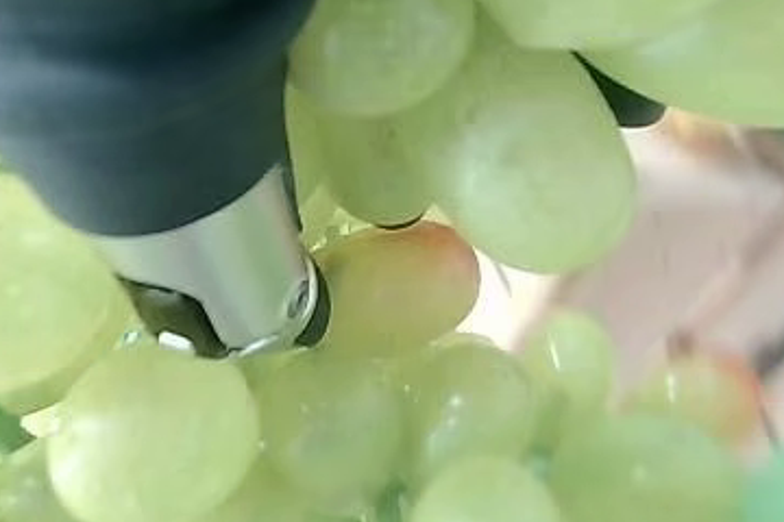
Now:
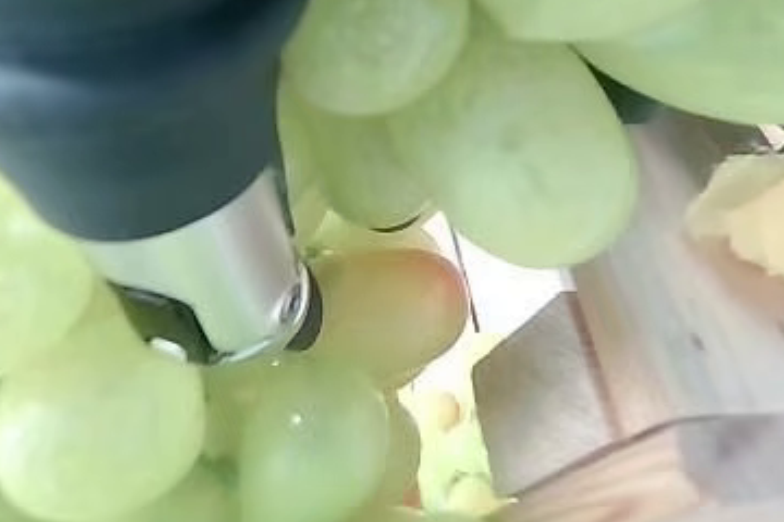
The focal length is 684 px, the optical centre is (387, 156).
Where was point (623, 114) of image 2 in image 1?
on the gripper
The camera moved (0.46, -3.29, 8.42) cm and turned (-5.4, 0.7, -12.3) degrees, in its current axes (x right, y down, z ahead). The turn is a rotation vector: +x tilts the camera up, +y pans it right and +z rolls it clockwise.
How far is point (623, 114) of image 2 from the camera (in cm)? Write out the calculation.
Same point in image 1: it moves with the camera, so can't triangulate
Depth by eye ≈ 9.0 cm
